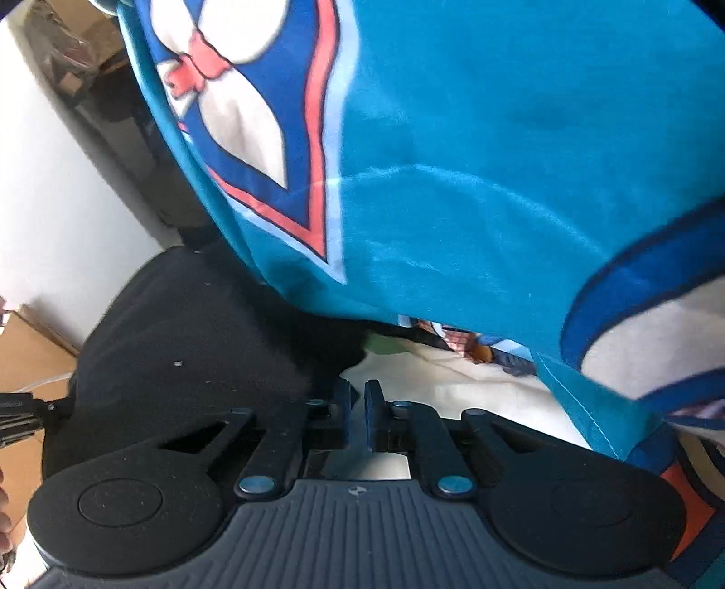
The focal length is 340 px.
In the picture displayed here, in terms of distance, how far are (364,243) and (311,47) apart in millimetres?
92

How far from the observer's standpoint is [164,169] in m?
0.601

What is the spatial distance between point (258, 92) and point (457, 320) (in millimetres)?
139

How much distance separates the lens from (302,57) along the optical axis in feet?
0.284

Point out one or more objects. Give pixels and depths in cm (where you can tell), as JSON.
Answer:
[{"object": "cream sheet", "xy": [454, 384], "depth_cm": 21.3}, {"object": "black garment", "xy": [191, 335]}, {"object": "teal printed cloth", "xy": [475, 159]}]

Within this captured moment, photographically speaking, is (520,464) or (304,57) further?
(304,57)

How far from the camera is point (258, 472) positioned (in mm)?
59

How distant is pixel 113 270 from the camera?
36.3cm

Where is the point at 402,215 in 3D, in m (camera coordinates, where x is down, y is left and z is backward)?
(-0.036, -0.017, -0.128)

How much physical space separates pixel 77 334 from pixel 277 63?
0.471 m

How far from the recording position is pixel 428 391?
217mm

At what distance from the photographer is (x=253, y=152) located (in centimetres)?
14.1

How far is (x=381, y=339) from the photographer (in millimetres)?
257

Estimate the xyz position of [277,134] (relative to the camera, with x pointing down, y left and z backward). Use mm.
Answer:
(-73, 35, -126)

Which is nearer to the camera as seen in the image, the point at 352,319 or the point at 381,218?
the point at 381,218

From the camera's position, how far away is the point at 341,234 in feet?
0.519

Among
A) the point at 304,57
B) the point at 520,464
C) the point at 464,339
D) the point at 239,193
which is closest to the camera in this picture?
the point at 520,464

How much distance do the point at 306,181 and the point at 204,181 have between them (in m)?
0.132
